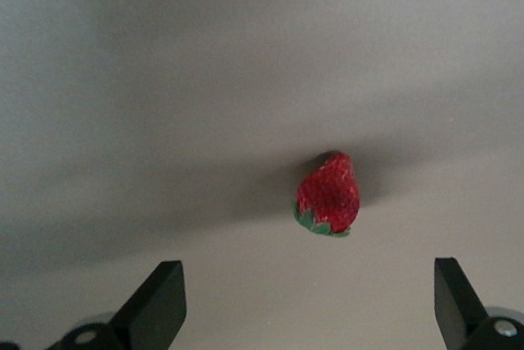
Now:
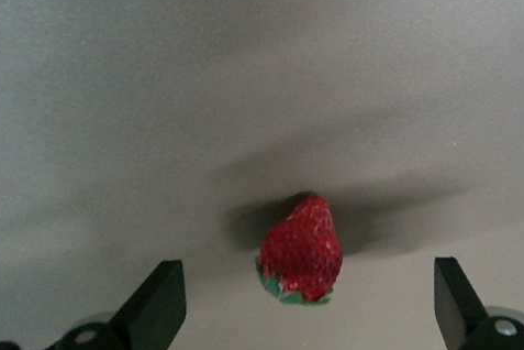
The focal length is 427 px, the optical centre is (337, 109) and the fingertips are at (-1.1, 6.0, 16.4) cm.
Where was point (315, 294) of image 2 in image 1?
[341, 226]
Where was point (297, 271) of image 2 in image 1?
[328, 207]
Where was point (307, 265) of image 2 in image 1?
[336, 203]
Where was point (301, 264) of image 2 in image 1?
[332, 202]
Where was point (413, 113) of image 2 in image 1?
[419, 92]
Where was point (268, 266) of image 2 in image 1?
[304, 204]
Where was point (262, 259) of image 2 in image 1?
[298, 199]
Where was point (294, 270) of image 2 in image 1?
[326, 206]
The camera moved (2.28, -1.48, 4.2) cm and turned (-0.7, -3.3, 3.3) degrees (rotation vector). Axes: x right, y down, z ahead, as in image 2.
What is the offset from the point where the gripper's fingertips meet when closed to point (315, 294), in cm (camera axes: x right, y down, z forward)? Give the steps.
Same point in image 1: (341, 226)
Lens distortion: small
Without the rotation = (341, 226) rotated by (0.7, 3.3, -3.3) degrees = (372, 220)
Disparity in y = 220 - 294 = -74 px
Pixels from centre = 220 - 109 = 111 px
Depth = (focal length × move down - pixels from centre × move ahead) / disparity = (427 × (-1.48) - 111 × 4.2) / (-74) = (-631.96 - 466.2) / (-74) = -1098.16 / (-74) = 14.8 cm
Right of the camera = (x - centre x) × depth / focal length = (315 - 337) × 14.8 / 427 = -0.8 cm
Down from the camera = (y - centre y) × depth / focal length = (294 - 109) × 14.8 / 427 = 6.4 cm
From the fingertips = (right, down, depth) - fingertips = (-0.8, 6.4, 14.8) - (-1.1, 6.0, 16.4) = (0.3, 0.4, -1.6) cm
Would the fingertips close on that exact spot? yes
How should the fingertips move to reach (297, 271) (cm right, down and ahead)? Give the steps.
Same point in image 1: (328, 207)
Lens distortion: small
Without the rotation = (328, 207) rotated by (0.7, 3.3, -3.3) degrees = (358, 201)
Disparity in y = 201 - 271 = -70 px
Pixels from centre = 201 - 109 = 92 px
Depth = (focal length × move down - pixels from centre × move ahead) / disparity = (427 × (-1.48) - 92 × 4.2) / (-70) = (-631.96 - 386.4) / (-70) = -1018.36 / (-70) = 14.5 cm
Right of the camera = (x - centre x) × depth / focal length = (297 - 337) × 14.5 / 427 = -1.4 cm
Down from the camera = (y - centre y) × depth / focal length = (271 - 109) × 14.5 / 427 = 5.5 cm
From the fingertips = (right, down, depth) - fingertips = (-1.4, 5.5, 14.5) - (-1.1, 6.0, 16.4) = (-0.3, -0.5, -1.9) cm
Would the fingertips close on that exact spot? yes
